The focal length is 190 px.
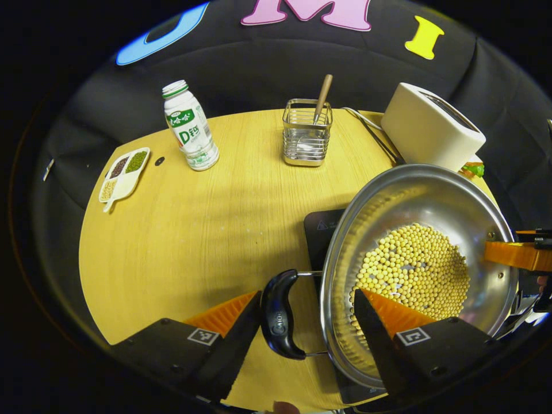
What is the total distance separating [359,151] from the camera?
330 millimetres

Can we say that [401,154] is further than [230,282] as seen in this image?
Yes

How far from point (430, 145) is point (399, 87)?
0.585 ft

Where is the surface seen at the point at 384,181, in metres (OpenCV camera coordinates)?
(0.099, -0.027, 0.147)

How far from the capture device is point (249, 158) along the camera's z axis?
0.34 meters

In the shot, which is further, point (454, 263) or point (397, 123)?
point (397, 123)

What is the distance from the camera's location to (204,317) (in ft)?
0.30

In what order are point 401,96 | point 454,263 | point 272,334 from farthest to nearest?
point 401,96 > point 454,263 > point 272,334

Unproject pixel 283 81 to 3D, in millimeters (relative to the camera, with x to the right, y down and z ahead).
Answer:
(2, -392, 397)

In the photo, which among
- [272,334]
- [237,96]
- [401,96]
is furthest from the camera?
[237,96]

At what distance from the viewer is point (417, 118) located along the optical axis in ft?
0.74

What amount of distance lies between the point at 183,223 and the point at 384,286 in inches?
11.76

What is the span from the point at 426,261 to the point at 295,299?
0.17 meters

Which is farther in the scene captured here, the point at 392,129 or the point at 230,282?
the point at 392,129

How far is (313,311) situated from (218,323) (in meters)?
0.14

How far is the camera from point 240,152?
35.1cm

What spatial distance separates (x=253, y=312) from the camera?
4.39 inches

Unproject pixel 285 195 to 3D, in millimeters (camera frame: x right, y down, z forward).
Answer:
(14, -20, 285)

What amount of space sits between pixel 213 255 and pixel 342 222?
0.631ft

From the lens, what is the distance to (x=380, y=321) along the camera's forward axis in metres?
0.08

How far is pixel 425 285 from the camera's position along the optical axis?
14.0 cm

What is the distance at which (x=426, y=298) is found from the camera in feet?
0.43

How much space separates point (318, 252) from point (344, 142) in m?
0.28
